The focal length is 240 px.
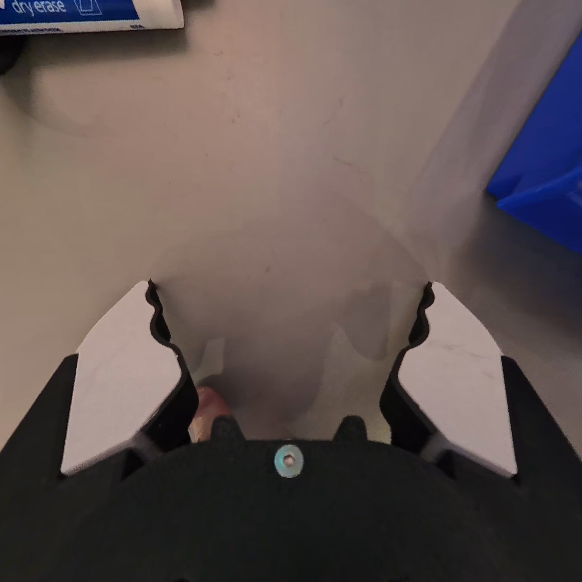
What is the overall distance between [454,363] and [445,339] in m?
0.01

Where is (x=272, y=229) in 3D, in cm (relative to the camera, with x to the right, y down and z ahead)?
(-1.0, -3.2, 13.0)

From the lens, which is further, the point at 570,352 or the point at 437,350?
the point at 570,352

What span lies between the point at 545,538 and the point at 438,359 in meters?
0.04

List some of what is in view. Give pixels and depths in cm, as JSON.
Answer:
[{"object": "blue marker", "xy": [88, 14], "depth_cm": 10.4}]

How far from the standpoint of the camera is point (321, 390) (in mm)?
141

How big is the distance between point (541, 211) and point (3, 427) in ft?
0.94

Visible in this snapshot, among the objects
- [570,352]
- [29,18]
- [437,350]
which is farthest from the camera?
[570,352]

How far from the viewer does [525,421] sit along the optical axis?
0.198ft

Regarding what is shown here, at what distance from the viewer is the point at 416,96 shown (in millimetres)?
122

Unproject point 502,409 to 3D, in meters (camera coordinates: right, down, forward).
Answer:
(0.054, 0.030, 0.062)

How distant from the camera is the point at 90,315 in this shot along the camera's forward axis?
13.4 cm

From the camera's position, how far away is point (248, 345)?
13.7 cm

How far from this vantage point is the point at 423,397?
65 mm

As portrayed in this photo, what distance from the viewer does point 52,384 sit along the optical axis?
68mm

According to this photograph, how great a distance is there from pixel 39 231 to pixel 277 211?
0.410 ft

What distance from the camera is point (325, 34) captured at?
118 millimetres

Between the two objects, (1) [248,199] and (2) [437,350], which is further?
(1) [248,199]
